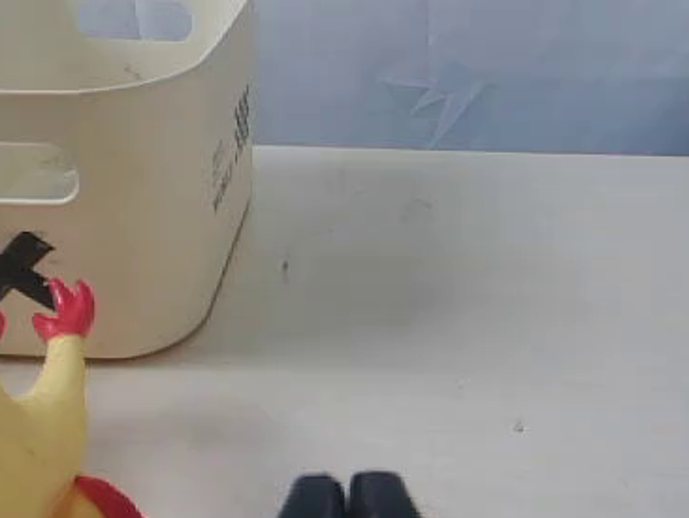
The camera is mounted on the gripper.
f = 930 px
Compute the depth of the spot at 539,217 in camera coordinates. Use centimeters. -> roughly 58.9 centimeters
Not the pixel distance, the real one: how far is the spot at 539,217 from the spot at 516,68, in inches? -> roughly 9.0 inches
